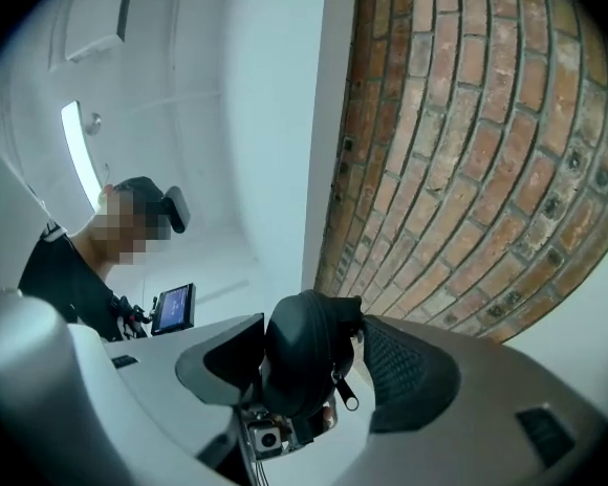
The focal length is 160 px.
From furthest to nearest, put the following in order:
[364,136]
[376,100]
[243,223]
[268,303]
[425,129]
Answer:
[243,223] > [268,303] > [364,136] > [376,100] > [425,129]

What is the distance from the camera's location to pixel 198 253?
1834 mm

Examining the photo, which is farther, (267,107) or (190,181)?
(190,181)

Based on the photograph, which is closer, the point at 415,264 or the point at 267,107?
the point at 415,264

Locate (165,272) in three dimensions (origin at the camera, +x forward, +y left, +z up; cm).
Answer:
(158.3, 170.6, -37.5)

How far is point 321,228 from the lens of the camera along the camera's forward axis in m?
0.63

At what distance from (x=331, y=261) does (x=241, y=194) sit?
3.734 feet

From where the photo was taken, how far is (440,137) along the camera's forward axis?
22.4cm

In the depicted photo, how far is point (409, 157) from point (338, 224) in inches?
14.38

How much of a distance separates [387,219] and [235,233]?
2103 millimetres

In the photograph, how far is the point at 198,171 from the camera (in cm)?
157.0

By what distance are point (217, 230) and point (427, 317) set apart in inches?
96.07

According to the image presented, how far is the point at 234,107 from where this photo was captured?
0.87 meters

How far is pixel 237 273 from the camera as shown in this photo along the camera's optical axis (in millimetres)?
1692

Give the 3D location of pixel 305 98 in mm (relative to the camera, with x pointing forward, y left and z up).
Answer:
(321, -1, 372)

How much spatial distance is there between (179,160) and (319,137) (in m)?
1.86

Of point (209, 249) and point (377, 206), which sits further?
point (209, 249)

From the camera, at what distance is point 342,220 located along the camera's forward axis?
594 millimetres

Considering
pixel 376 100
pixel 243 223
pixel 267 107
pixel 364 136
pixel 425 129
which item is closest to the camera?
pixel 425 129

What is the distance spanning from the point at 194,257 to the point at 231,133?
1511mm

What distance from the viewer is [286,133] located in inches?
17.81

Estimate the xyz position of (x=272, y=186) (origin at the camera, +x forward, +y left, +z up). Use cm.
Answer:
(70.6, 15.0, 26.1)

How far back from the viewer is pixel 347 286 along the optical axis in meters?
0.71
